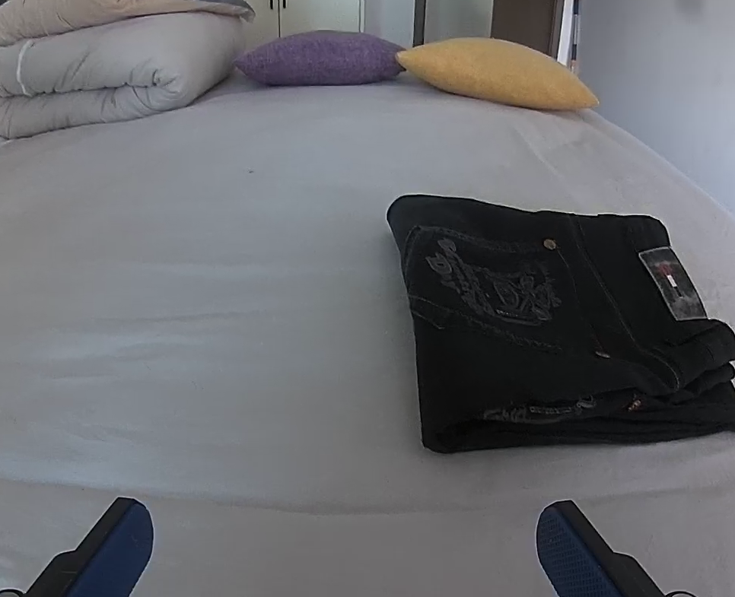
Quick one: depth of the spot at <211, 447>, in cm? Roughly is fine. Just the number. 28
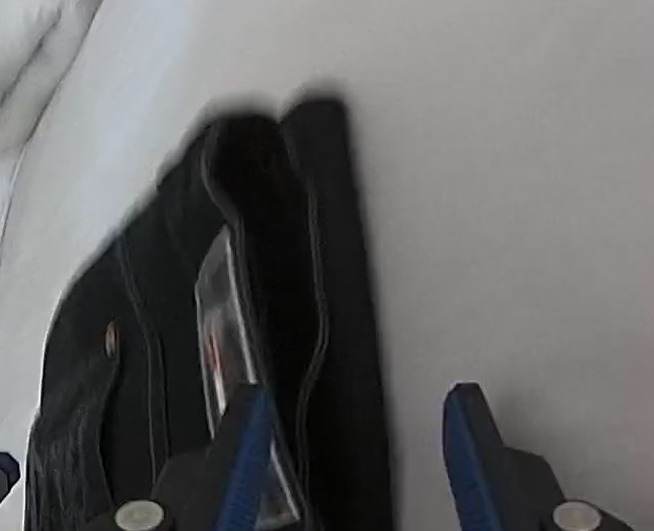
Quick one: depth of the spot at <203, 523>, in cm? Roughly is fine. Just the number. 8
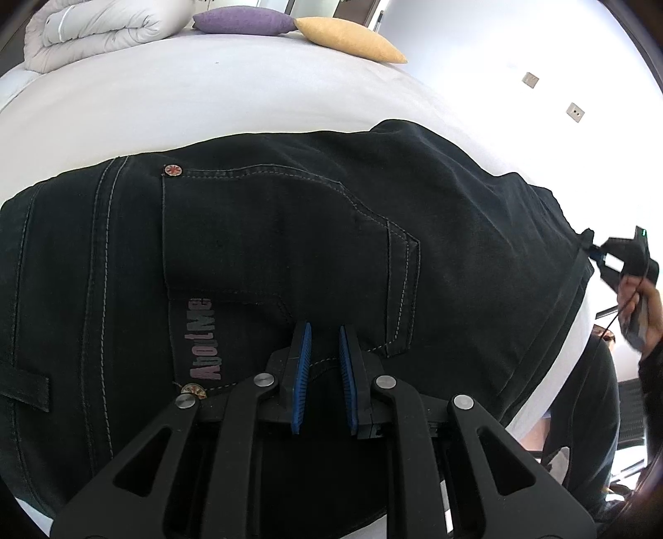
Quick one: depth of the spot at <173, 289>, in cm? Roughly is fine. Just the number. 11
